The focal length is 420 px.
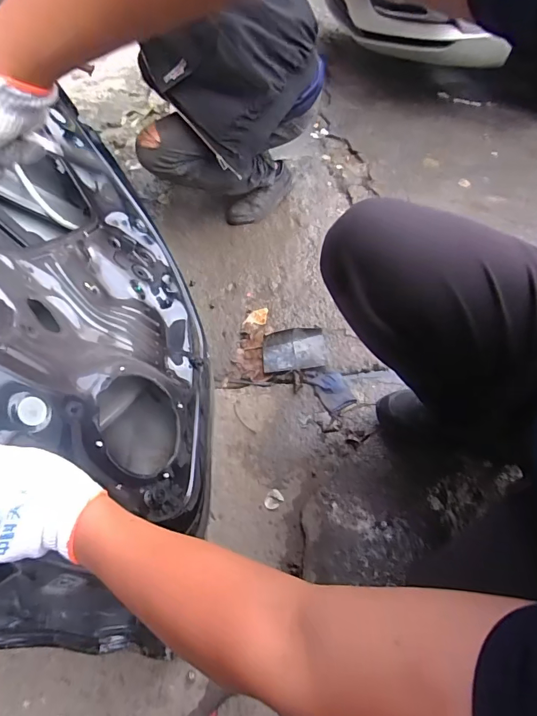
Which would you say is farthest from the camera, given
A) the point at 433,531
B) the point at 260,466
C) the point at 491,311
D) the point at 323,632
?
the point at 260,466

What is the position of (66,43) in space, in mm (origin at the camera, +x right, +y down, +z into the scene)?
(-142, -220, 295)

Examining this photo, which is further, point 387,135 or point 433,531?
point 387,135

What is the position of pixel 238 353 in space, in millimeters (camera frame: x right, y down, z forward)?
(-66, -9, 944)

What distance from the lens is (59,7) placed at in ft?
0.898

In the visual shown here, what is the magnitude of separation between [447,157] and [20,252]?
1314 mm

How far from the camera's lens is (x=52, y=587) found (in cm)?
48.0

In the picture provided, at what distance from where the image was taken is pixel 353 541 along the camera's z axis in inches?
26.25

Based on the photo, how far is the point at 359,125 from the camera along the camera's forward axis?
1549 mm

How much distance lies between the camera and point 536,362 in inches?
18.45

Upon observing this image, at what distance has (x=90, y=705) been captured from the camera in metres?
0.549

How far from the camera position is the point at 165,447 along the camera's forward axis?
727 mm

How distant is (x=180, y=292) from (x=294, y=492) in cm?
44.0

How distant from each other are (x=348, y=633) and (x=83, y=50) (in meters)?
0.428

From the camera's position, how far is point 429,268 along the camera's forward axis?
49.1 centimetres

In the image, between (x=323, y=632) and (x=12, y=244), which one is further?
(x=12, y=244)

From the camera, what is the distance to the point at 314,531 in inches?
26.94

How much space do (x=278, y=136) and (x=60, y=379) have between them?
0.893 metres

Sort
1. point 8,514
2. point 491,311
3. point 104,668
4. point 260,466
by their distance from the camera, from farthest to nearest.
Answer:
point 260,466, point 104,668, point 491,311, point 8,514

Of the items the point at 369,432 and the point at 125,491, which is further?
the point at 369,432

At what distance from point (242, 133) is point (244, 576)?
1.008 meters

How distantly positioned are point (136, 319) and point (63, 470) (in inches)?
14.53

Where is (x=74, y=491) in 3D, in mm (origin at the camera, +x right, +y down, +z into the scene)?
(-182, 125, 396)
